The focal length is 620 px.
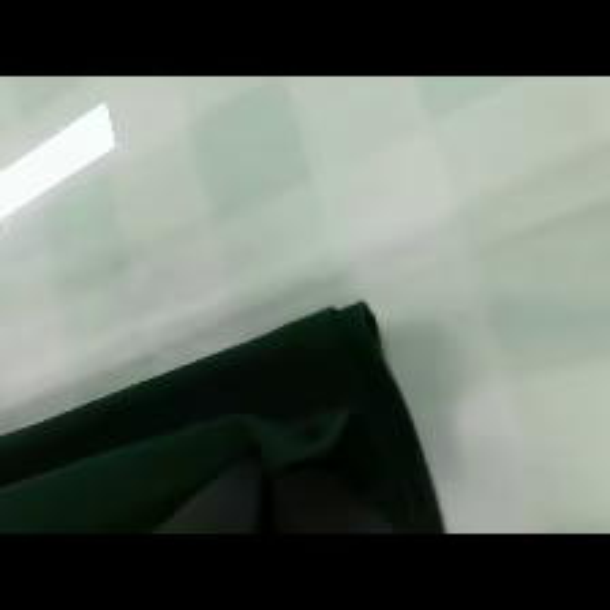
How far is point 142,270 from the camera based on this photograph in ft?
0.820

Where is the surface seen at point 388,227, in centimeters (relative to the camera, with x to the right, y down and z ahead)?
(3.9, -3.6, 20.0)

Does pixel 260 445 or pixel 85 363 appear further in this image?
pixel 85 363

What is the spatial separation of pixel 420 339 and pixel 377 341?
0.014 m

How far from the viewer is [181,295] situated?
240mm

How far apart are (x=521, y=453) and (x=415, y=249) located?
2.69 inches

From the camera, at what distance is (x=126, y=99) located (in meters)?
0.257

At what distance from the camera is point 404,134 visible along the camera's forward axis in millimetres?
199

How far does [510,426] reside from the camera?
178 mm

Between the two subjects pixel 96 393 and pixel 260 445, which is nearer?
pixel 260 445

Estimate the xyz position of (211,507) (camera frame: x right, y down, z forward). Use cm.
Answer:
(-1.2, 3.9, 14.3)

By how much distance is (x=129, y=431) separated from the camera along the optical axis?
0.233m

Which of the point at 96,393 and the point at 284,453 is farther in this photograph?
the point at 96,393

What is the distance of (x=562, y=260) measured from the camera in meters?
0.176

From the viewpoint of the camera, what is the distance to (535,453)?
177mm

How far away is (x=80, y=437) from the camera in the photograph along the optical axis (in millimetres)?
243

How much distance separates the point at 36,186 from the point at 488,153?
194 millimetres

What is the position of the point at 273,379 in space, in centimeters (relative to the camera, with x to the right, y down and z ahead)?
(0.3, 1.4, 20.9)

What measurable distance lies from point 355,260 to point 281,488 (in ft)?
0.271

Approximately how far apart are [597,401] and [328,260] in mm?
91

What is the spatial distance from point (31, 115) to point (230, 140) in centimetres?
11.0
